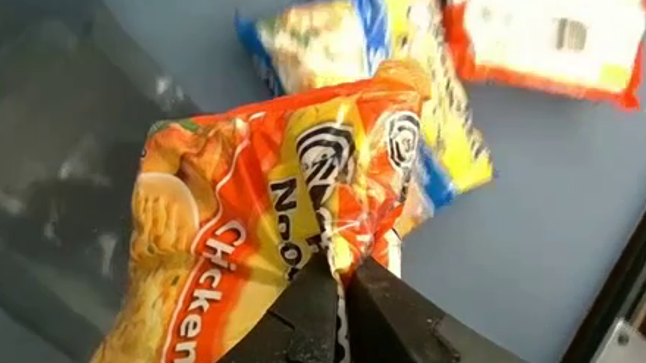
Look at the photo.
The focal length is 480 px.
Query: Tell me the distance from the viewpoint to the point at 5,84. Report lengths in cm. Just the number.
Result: 21.7
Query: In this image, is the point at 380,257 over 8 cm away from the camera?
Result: yes
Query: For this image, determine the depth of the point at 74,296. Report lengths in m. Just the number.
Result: 0.231
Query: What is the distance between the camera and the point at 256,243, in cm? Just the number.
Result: 12.5
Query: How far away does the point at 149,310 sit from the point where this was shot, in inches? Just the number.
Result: 5.3
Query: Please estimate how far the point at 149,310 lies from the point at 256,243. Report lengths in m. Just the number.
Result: 0.040
